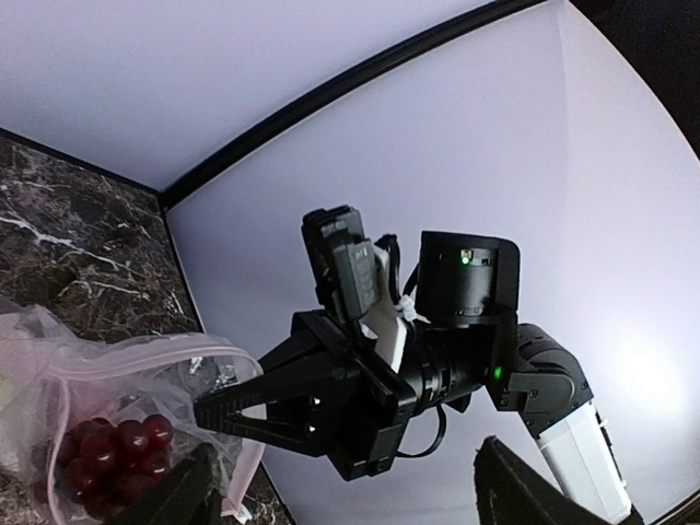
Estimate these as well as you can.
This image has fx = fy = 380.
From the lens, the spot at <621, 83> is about fifty-two centimetres away.
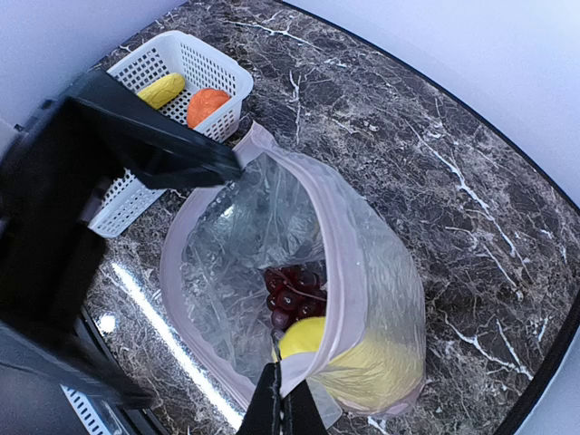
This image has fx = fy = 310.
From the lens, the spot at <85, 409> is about thirty-five centimetres away.
